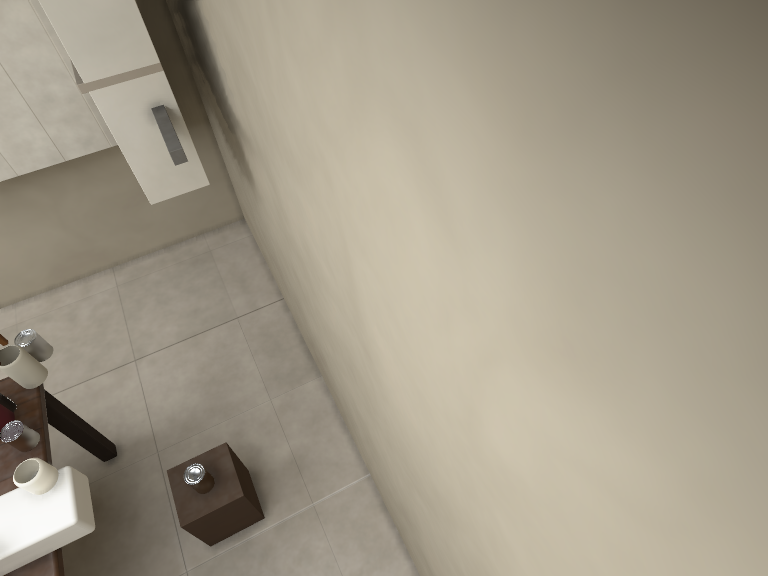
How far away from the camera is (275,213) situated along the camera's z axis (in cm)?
178.4

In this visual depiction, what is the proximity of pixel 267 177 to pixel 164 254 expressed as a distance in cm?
210.6

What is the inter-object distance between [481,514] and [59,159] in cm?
259.4

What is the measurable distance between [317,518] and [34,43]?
237.4cm

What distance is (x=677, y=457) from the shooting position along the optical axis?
32.4cm

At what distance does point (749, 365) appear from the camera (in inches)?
9.74

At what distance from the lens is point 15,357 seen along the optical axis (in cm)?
195.3

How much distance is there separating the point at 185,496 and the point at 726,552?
2146 millimetres

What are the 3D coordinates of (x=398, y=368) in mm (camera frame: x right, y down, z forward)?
(27, 152, 966)

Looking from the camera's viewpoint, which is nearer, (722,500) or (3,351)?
(722,500)

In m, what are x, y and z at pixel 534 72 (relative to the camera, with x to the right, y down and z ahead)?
(0.089, -0.128, 0.304)

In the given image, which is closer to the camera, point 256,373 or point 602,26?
point 602,26

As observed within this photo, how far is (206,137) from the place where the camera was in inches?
118.25

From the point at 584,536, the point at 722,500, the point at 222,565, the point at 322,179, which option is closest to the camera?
the point at 722,500

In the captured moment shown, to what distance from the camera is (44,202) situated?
2832 millimetres

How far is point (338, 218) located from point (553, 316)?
0.59 meters

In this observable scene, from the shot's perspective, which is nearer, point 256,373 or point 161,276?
point 256,373

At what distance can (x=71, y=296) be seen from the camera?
3214mm

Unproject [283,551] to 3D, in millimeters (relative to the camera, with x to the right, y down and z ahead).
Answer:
(-448, 1176, 2289)

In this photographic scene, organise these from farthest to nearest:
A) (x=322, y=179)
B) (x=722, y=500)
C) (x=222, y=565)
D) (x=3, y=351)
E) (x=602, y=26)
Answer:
(x=222, y=565) > (x=3, y=351) > (x=322, y=179) > (x=722, y=500) > (x=602, y=26)

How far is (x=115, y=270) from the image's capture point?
3329 millimetres

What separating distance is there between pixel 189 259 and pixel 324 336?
182.7cm

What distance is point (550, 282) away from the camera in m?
0.38
